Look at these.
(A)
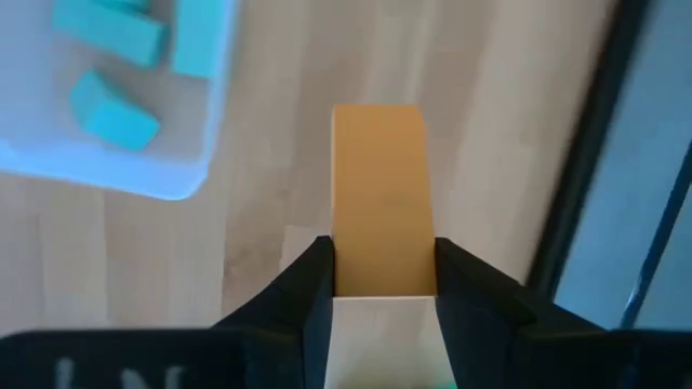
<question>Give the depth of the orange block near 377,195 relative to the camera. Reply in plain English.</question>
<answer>About 103 millimetres.</answer>
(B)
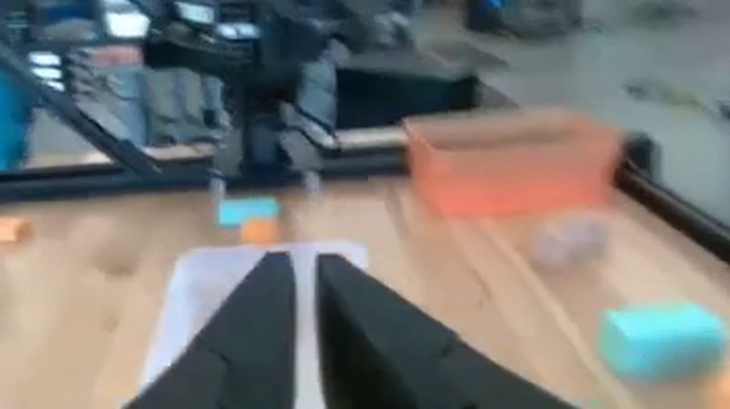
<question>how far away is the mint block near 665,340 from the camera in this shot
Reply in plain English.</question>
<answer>About 440 millimetres.</answer>
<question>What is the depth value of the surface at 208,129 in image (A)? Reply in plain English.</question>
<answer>It's 269 millimetres away.</answer>
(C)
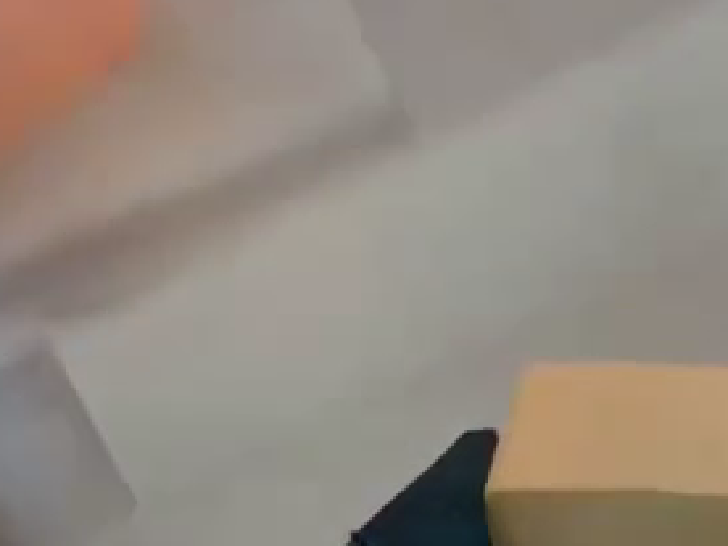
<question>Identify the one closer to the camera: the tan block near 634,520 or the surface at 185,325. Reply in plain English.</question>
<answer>That's the tan block near 634,520.</answer>
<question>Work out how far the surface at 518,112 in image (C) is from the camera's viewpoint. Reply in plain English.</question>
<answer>About 189 millimetres from the camera.</answer>
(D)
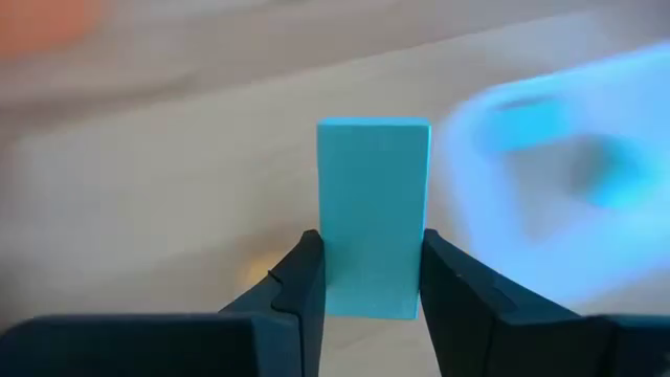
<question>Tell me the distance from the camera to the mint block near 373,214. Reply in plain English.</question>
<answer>I'd estimate 94 millimetres.</answer>
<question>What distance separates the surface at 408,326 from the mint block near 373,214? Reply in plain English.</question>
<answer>The distance is about 190 millimetres.</answer>
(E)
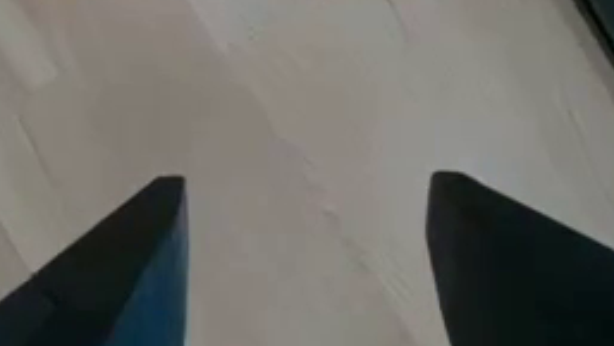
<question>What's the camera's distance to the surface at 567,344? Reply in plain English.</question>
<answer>About 76 millimetres.</answer>
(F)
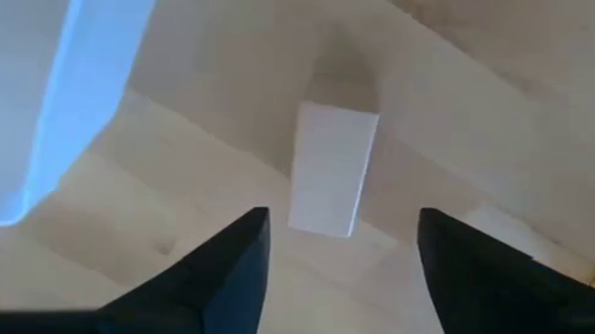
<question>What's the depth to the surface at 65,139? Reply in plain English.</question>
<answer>Its depth is about 141 millimetres.</answer>
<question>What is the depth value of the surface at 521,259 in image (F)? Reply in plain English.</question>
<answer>Its depth is about 72 millimetres.</answer>
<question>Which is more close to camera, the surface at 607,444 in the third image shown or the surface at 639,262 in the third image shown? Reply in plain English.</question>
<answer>It looks like the surface at 607,444 in the third image shown is nearer.</answer>
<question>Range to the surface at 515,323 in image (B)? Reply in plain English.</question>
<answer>The camera is 502 millimetres from the surface at 515,323 in image (B).</answer>
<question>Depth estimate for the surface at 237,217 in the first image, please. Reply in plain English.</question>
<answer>The camera is 293 millimetres from the surface at 237,217 in the first image.</answer>
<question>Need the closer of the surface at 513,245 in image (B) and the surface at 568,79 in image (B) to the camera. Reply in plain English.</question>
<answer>The surface at 513,245 in image (B) is the nearer one.</answer>
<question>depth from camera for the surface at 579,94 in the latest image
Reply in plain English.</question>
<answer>Looks like 154 millimetres.</answer>
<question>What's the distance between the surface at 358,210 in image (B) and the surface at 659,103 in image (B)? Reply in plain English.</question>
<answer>It's about 3934 millimetres.</answer>
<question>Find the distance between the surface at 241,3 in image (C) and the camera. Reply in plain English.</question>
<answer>Maybe 205 millimetres.</answer>
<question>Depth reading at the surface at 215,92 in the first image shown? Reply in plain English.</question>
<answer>Around 262 millimetres.</answer>
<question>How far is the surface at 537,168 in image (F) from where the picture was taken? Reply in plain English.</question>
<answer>Estimated at 175 millimetres.</answer>
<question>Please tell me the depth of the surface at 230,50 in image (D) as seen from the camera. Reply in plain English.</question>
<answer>Around 221 millimetres.</answer>
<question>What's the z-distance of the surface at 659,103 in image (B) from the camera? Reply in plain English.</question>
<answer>4203 millimetres or so.</answer>
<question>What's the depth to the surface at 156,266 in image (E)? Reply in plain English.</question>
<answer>Close to 82 millimetres.</answer>
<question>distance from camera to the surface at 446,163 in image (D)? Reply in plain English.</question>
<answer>It's 257 millimetres away.</answer>
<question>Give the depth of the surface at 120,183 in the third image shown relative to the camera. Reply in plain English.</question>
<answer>I'd estimate 218 millimetres.</answer>
